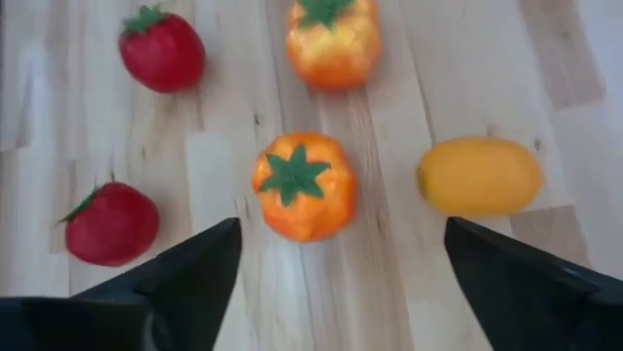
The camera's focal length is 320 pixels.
- Looking through the camera, which side of the red tomato near (161, 45) does the yellow lemon sit on, right or left?
- right
- Reading the picture downward from its upper edge, which comes last, the red tomato near (161, 45) or the yellow lemon?
- the yellow lemon
- In a top-bottom mirrored copy of this photo, which side shows the yellow lemon, right or left?
- right
- If this photo were flipped vertically, which side of the orange tomato near (304, 180) would the red tomato near (161, 45) appear on, right or left?
- left
- A graduated filter darkens the photo progressively toward its bottom edge. Which of the red tomato near (161, 45) or the yellow lemon gets darkened more?
- the yellow lemon
